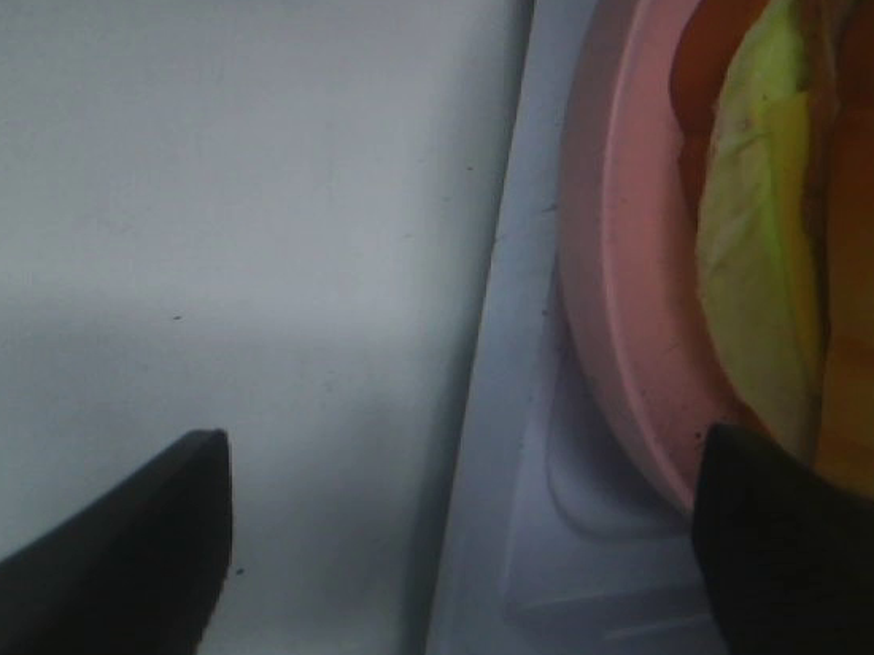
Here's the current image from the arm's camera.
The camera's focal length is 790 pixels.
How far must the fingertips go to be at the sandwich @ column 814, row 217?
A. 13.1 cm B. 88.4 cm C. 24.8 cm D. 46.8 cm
A
